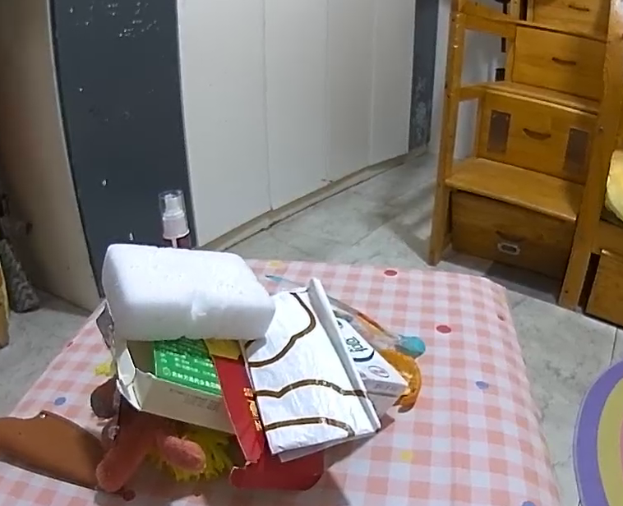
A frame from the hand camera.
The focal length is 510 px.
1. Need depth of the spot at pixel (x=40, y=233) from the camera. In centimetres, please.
135.3 cm.
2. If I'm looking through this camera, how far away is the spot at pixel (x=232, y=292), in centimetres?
31.7 cm.
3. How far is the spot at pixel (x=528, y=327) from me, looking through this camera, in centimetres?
126.2 cm.
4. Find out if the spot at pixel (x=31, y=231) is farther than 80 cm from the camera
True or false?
True.
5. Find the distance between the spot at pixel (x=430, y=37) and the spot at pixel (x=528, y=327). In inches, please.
76.8 in.
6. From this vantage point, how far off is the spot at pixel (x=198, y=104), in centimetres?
146.1 cm.
